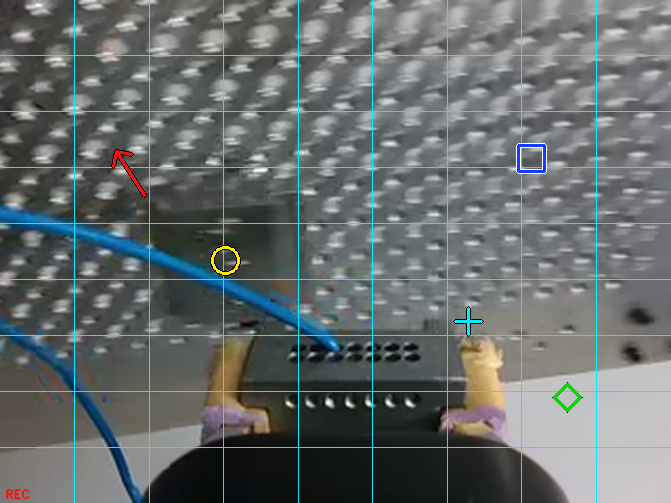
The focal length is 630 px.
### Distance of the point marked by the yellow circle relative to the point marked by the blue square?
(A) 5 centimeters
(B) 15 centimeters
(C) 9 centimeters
B

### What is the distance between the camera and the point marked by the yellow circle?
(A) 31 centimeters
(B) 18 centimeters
A

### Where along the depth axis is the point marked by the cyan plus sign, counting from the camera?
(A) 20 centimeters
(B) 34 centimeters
B

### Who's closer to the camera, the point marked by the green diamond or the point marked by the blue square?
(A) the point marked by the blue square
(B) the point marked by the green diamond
A

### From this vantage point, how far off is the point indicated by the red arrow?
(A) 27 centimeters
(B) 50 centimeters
A

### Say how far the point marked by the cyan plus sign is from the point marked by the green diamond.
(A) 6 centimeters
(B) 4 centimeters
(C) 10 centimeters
C

